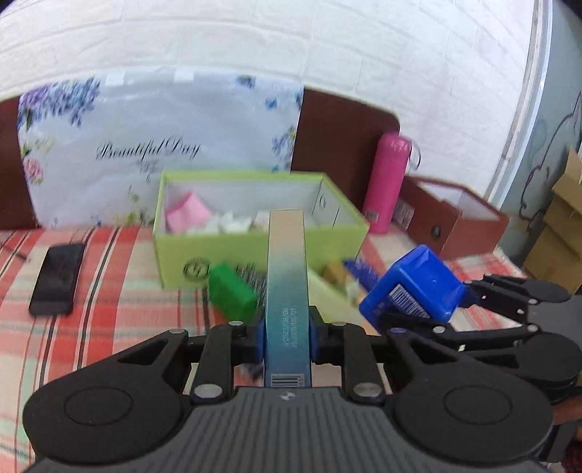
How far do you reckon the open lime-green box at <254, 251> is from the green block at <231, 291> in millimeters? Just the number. 70
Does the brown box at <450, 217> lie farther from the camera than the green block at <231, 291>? yep
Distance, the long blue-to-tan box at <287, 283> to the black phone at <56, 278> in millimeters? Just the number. 352
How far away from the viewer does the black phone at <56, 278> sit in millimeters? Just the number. 274
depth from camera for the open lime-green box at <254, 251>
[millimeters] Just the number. 326
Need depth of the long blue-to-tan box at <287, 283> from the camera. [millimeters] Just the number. 138
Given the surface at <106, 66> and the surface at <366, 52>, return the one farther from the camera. surface at <366, 52>
